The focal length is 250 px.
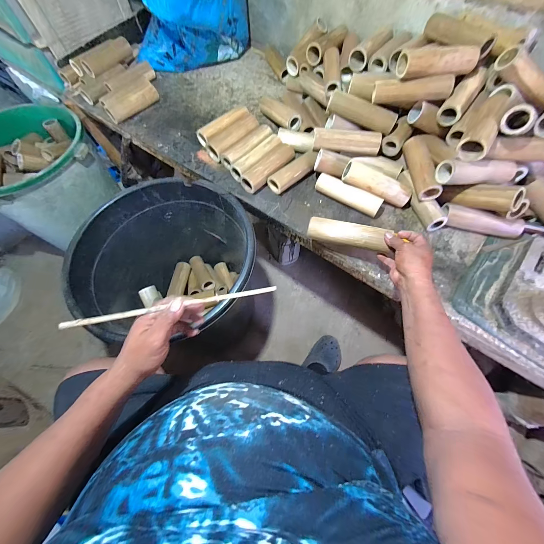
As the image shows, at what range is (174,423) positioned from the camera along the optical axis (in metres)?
0.304

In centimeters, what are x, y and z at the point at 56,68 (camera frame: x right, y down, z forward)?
(-83.1, -78.4, 97.3)

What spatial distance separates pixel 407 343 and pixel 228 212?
22.83 inches

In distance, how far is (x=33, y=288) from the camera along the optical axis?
1.243 meters

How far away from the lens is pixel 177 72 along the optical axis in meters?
1.008

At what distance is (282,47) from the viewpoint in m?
1.040

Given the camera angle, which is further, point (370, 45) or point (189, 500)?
point (370, 45)

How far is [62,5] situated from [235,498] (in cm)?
150.5

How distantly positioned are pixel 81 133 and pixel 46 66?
321mm

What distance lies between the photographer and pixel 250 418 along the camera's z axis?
11.70 inches

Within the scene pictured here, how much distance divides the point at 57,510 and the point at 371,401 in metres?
0.468

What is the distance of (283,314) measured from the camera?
3.639 ft

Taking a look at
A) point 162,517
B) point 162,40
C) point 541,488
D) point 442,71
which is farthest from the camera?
point 162,40

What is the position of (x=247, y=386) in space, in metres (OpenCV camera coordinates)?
(-0.034, 0.158, 0.349)

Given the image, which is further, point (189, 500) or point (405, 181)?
point (405, 181)

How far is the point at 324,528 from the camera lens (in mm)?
213

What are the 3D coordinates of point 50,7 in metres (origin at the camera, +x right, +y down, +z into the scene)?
(-0.766, -0.915, 0.871)

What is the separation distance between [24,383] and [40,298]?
42.7 cm

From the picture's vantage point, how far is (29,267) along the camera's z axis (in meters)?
1.275

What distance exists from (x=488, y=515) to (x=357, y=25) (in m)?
1.213

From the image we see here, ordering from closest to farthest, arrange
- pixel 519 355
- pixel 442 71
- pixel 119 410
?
pixel 119 410, pixel 519 355, pixel 442 71

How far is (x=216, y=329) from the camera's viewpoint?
97.5 cm

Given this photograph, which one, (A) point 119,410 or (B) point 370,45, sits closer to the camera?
(A) point 119,410
